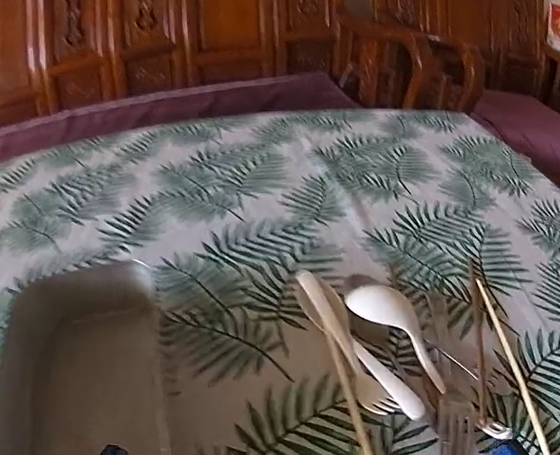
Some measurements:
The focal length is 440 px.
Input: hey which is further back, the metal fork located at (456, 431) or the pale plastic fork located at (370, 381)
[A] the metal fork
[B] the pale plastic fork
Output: B
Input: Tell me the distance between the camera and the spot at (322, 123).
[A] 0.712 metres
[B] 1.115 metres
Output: A
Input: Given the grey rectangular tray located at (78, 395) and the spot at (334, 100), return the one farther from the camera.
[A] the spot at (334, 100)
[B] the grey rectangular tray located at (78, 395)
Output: A
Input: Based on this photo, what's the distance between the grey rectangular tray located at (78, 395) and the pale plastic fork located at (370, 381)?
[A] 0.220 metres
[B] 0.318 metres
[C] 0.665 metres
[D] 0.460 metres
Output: A
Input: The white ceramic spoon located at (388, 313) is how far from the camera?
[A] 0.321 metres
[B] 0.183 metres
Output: A
